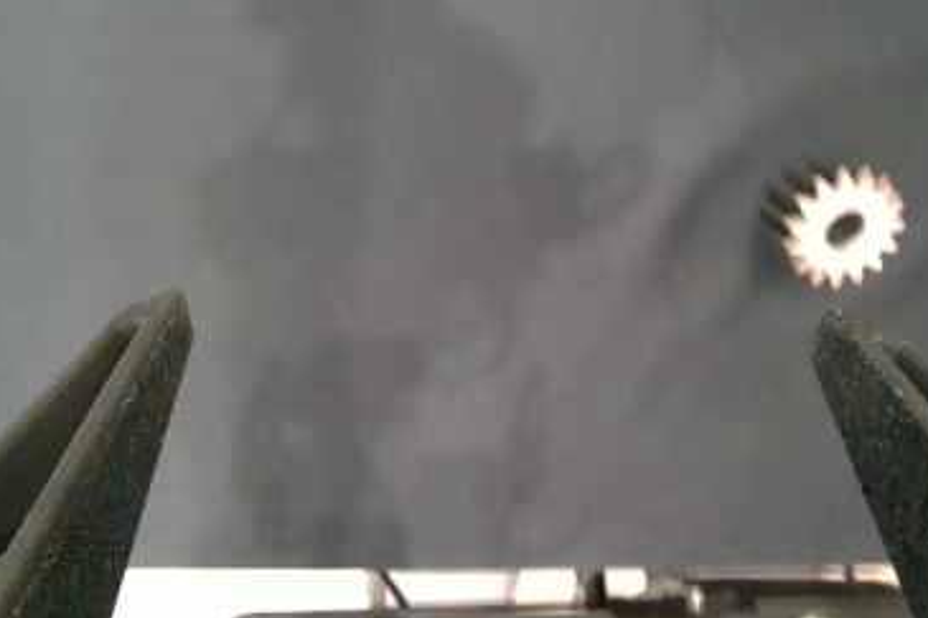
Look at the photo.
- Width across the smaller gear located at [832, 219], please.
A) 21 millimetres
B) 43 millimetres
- B
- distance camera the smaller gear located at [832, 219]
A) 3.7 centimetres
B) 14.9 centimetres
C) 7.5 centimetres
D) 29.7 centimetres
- D
